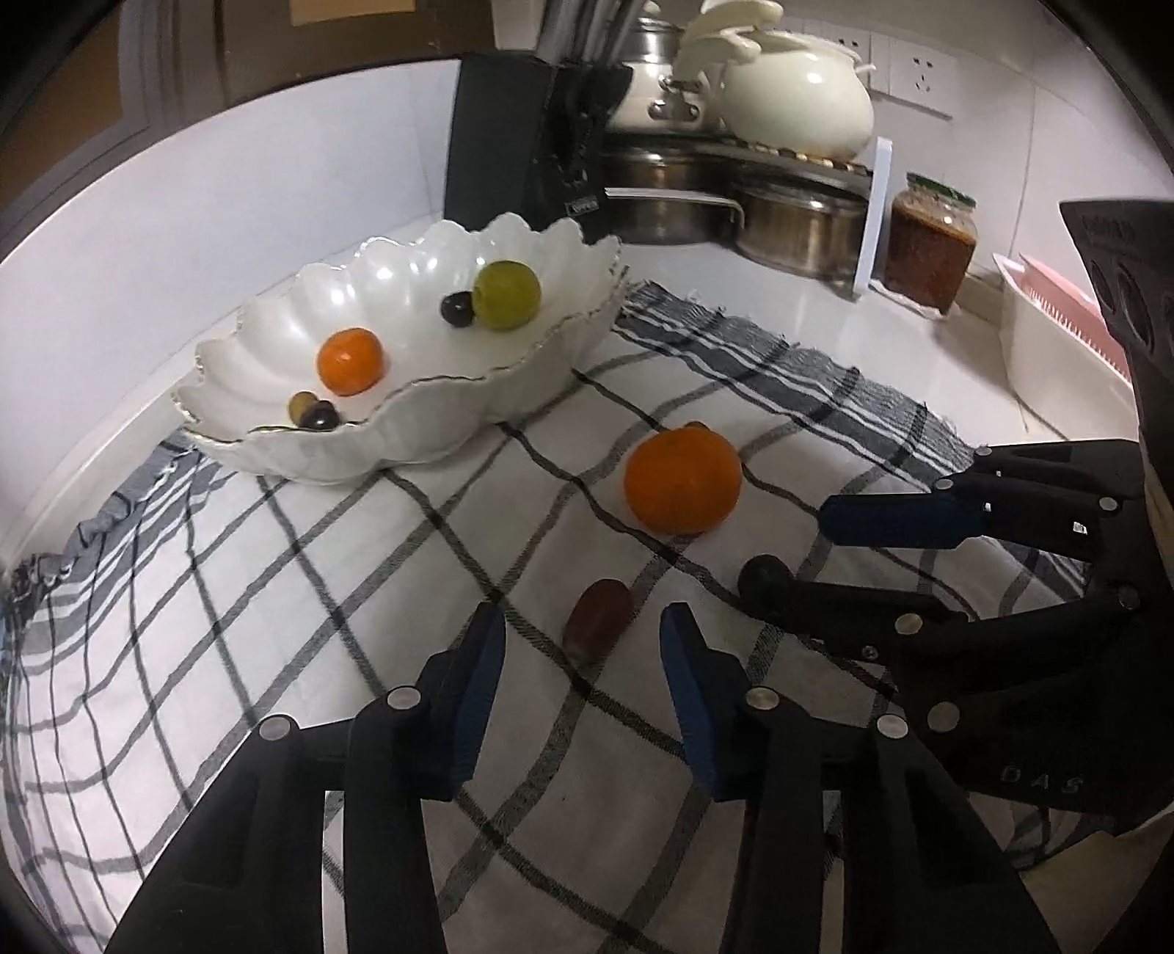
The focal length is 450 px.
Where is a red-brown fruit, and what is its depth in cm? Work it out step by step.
Pixel: (598, 619)
Edge pixels: (570, 660), (624, 583)
Apparent size = sqrt((624 - 570)^2 + (660 - 583)^2) = 94 px
Actual size ≈ 3.3 cm
Depth = focal length * actual size / apparent size = 450 * 3.3 / 94 = 15.8 cm
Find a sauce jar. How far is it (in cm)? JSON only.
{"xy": [931, 246], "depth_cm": 29.4}
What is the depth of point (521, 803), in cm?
11.6
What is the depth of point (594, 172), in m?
0.323
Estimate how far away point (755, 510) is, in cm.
18.8
